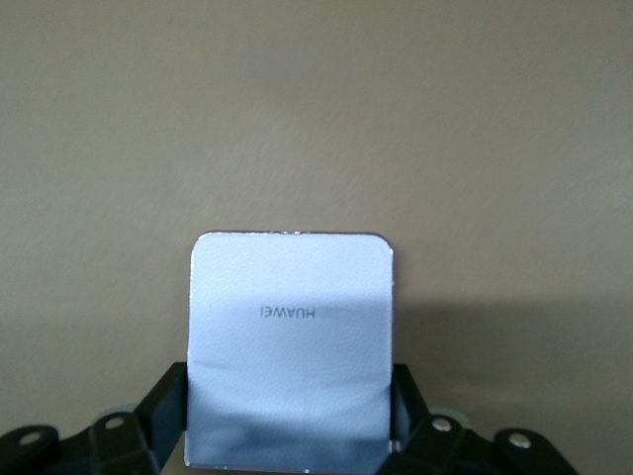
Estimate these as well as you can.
Looking through the camera, point (206, 228) is about 0.164 m away.
Measured from the camera, point (588, 357) is 0.147 m away.
The distance between the lens and point (86, 233) is 0.168 m.
The straight-line distance between point (86, 233) and point (206, 228) is 0.055 m.
The camera is separated from point (480, 115) by 0.158 m.
A straight line from point (538, 26) to point (480, 115) would be 0.046 m long.
The depth at point (538, 26) is 0.159 m.
